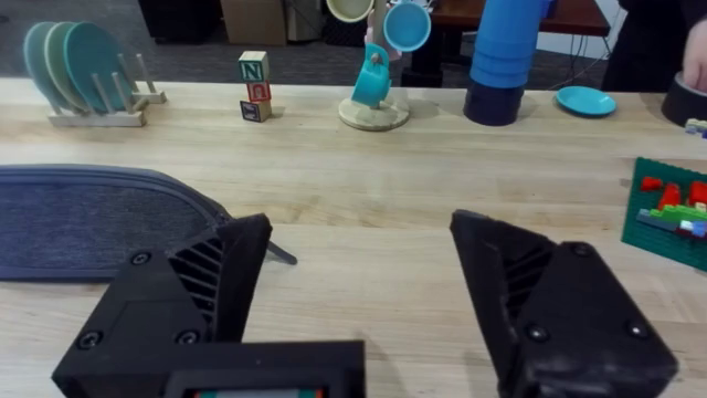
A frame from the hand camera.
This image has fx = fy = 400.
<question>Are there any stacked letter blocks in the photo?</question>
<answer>Yes, a small stack of letter blocks stands near the back of the table.</answer>
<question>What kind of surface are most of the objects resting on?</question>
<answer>They are resting on a light-coloured wooden tabletop.</answer>
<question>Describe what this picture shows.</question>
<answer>Black gripper jaws reach over a pale wooden table holding a rack of plates, stacked letter blocks, cups on a stand, a stack of blue cups, a small blue plate, a dark flat item on the left and toy bricks on a green base.</answer>
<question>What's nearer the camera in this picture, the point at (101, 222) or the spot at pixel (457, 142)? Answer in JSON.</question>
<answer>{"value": "point at (101, 222)"}</answer>
